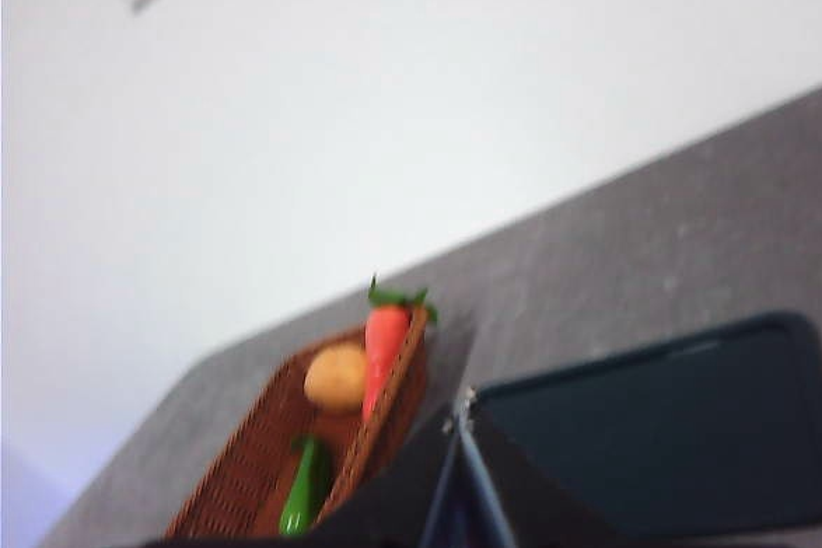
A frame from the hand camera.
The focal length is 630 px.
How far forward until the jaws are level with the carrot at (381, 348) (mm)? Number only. 392
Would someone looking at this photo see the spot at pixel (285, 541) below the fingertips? yes
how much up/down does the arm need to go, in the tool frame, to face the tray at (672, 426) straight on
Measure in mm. down 148
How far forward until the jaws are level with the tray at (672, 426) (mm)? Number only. 225
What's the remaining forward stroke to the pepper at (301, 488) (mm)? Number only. 290
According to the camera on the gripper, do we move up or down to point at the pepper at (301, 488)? down
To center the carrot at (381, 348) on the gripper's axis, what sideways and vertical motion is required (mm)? left 68; down 174
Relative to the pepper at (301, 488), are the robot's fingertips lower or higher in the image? higher
